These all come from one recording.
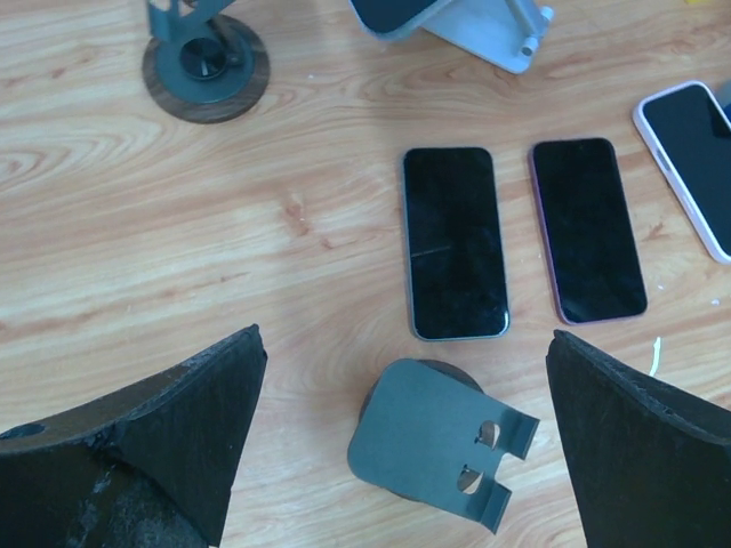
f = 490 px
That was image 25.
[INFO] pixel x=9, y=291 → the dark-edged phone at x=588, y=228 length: 41.4 cm.
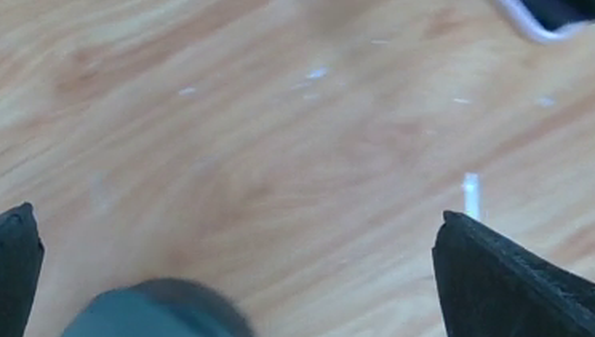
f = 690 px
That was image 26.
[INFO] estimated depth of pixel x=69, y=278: 34.4 cm.
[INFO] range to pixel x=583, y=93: 38.9 cm.
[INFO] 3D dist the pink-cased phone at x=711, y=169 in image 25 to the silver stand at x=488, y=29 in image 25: 21.6 cm.
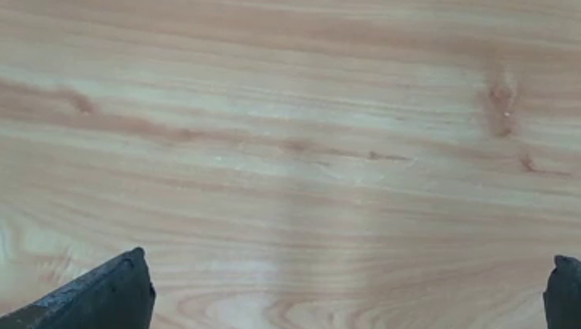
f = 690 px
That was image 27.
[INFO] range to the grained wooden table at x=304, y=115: 34.7 cm.
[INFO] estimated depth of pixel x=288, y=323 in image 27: 33.3 cm.
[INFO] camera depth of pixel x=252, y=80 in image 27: 35.2 cm.
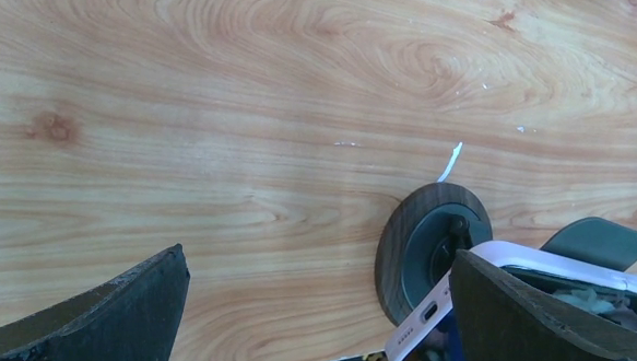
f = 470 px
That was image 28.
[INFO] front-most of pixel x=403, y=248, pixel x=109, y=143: Pixel x=109, y=143.
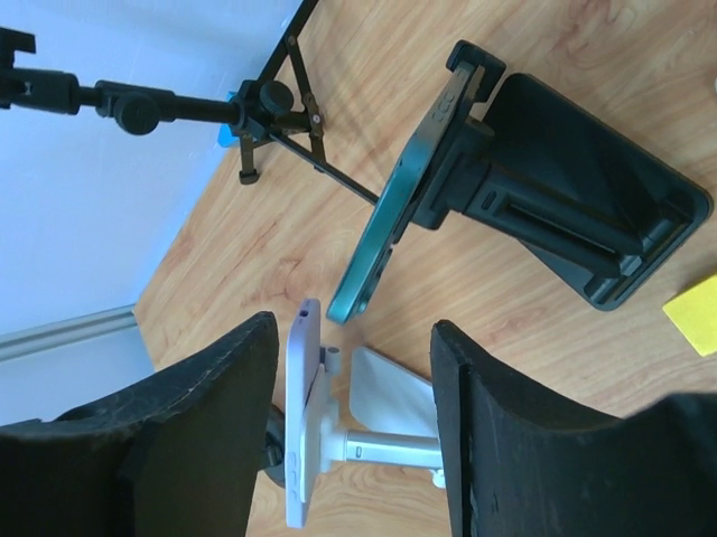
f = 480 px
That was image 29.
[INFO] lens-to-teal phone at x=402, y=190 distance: 15.3 cm.
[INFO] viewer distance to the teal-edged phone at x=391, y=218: 15.2 cm.
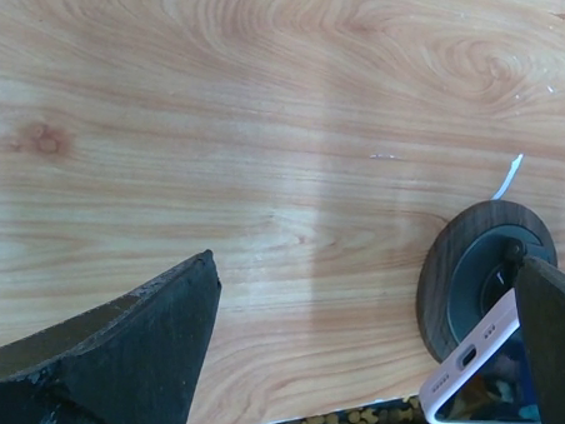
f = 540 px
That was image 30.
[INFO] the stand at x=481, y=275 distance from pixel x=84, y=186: 17.8 cm.
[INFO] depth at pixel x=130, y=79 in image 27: 35.8 cm.
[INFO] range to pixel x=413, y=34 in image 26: 38.0 cm.
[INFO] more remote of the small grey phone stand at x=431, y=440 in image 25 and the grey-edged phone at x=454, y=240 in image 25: The grey-edged phone.
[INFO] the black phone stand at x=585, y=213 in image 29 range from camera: 19.3 cm.
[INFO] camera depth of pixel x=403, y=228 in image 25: 37.0 cm.
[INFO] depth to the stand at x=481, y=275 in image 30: 25.4 cm.
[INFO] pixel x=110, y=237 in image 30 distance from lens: 20.2 cm.
